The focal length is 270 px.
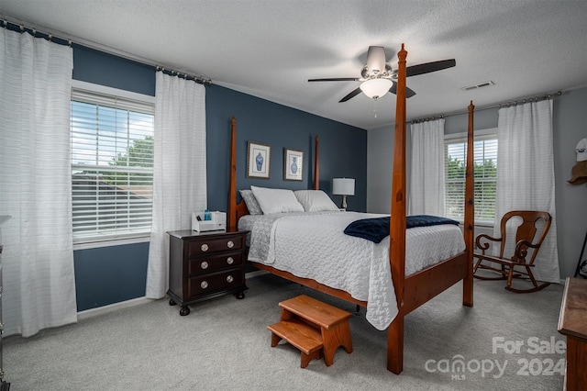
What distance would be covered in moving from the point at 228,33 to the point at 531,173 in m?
4.19

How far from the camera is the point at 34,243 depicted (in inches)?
85.0

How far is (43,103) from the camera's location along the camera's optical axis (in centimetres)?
221

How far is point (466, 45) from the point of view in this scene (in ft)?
7.92

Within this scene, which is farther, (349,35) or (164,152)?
(164,152)

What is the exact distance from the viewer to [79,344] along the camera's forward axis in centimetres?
201

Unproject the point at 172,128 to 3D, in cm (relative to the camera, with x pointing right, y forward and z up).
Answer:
(-130, 290, 72)

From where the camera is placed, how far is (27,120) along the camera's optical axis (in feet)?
7.03

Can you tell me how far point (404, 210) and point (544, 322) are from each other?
1.96 metres

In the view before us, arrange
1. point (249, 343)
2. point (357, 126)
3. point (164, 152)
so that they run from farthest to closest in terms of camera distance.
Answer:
1. point (357, 126)
2. point (164, 152)
3. point (249, 343)

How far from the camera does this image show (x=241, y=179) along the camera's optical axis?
368 cm

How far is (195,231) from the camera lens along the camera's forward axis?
2.80 meters

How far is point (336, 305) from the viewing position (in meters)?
2.80

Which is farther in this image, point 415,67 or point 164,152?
point 164,152

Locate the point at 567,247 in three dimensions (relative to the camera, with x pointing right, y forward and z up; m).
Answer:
(3.56, 3.51, -0.67)

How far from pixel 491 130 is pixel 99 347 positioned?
17.5ft

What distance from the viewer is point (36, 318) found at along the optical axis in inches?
84.2

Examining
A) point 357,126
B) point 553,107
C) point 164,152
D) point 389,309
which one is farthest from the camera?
point 357,126

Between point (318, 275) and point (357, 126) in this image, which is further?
point (357, 126)

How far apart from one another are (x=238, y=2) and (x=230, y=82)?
1498 mm

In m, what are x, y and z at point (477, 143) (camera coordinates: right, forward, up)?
(2.92, 4.29, 0.82)

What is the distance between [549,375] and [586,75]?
10.8 feet

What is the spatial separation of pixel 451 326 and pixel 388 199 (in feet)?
10.4
